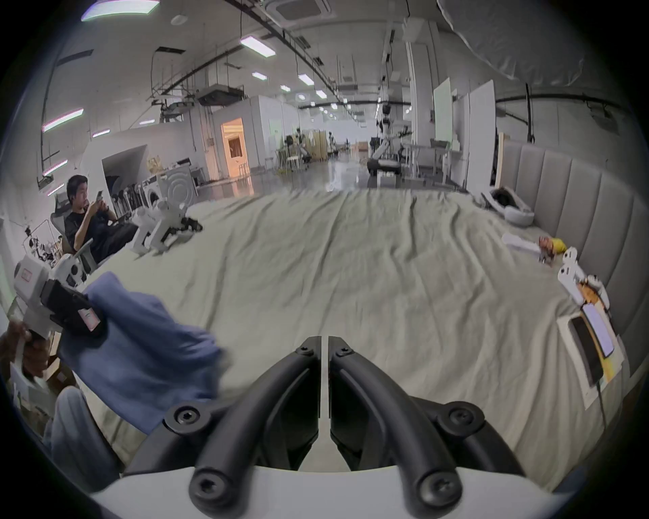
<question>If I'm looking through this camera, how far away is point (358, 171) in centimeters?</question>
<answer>438.9 centimeters</answer>
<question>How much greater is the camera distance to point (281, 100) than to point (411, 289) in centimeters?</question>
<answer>514.3 centimeters</answer>
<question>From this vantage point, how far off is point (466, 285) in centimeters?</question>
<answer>29.7 centimeters</answer>
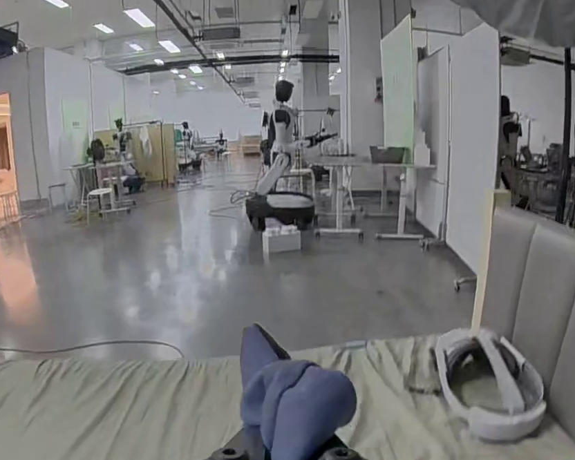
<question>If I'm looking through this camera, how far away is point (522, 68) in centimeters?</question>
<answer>681.3 centimeters</answer>
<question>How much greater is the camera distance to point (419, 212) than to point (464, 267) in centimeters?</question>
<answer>116.4 centimeters</answer>
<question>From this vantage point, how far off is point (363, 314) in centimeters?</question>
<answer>221.0 centimeters</answer>
